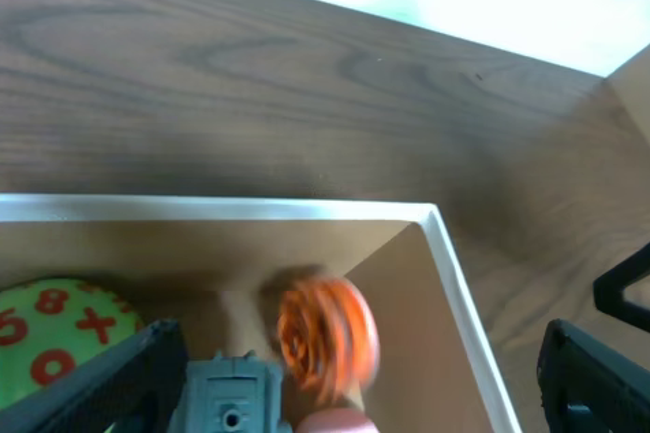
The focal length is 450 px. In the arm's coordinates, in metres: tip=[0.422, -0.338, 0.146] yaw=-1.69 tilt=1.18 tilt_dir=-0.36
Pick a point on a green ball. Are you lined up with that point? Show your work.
Green ball: at (49, 323)
Where the gripper would land if it went straight down: (232, 411)
Offset right in the image ~ -0.062 m
Offset up in the image ~ 0.019 m
Image right, in the arm's axes = (cos(yaw), sin(yaw)) = (cos(-1.69), sin(-1.69)) = (-0.119, -0.993)
Image up, in the arm's axes = (-sin(yaw), cos(yaw)) = (0.993, -0.119)
Move = offset right * image right + offset up * image up = -0.062 * (-0.119, -0.993) + 0.019 * (0.993, -0.119) = (0.026, 0.059) m
New position = tip + move = (0.422, -0.338) + (0.026, 0.059) = (0.448, -0.279) m
Distance to move = sqrt(0.026**2 + 0.059**2) = 0.064 m
Lined up (within 0.02 m)? 0.064 >= 0.02, so no
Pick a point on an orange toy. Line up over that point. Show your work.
Orange toy: at (329, 342)
Where the gripper would land if it went straight down: (232, 411)
Offset right in the image ~ 0.044 m
Offset up in the image ~ 0.035 m
Image right, in the arm's axes = (cos(yaw), sin(yaw)) = (cos(-1.69), sin(-1.69)) = (-0.119, -0.993)
Image up, in the arm's axes = (-sin(yaw), cos(yaw)) = (0.993, -0.119)
Move = offset right * image right + offset up * image up = 0.044 * (-0.119, -0.993) + 0.035 * (0.993, -0.119) = (0.030, -0.048) m
New position = tip + move = (0.422, -0.338) + (0.030, -0.048) = (0.452, -0.386) m
Distance to move = sqrt(0.030**2 + (-0.048)**2) = 0.057 m
Lined up before moving (within 0.02 m)? 0.057 >= 0.02, so no
